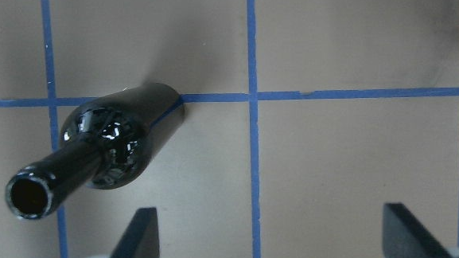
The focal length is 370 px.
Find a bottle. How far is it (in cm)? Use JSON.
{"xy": [114, 134], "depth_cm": 26.6}
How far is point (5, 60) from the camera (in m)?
0.438
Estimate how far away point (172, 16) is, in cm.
42.5
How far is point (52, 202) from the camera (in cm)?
19.8
